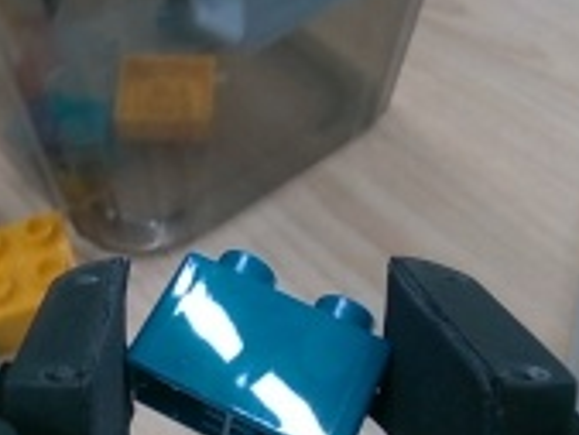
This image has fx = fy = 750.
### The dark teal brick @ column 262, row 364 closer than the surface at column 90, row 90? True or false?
True.

